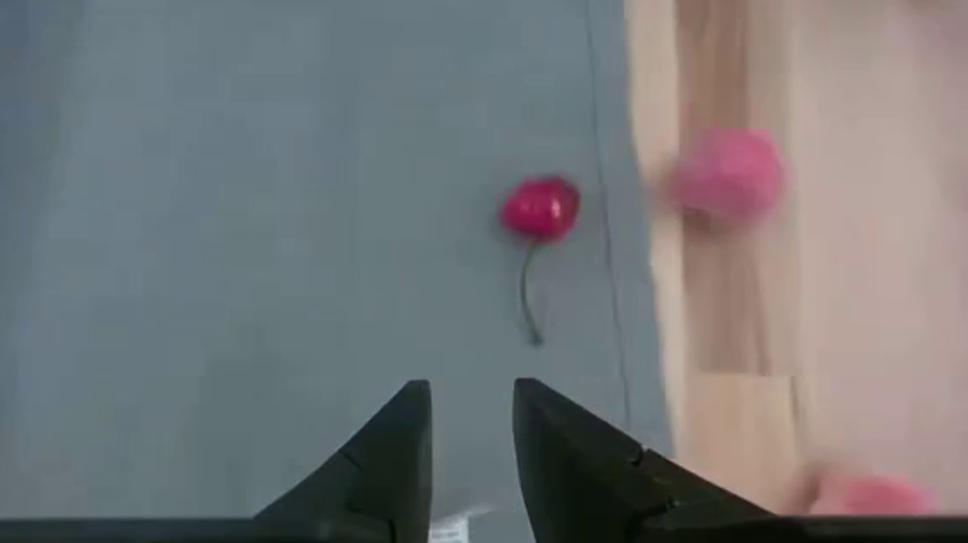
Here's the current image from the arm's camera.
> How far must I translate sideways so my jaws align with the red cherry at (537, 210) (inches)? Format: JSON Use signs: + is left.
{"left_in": -1.0}
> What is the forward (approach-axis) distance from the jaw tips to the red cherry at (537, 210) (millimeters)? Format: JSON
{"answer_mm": 79}
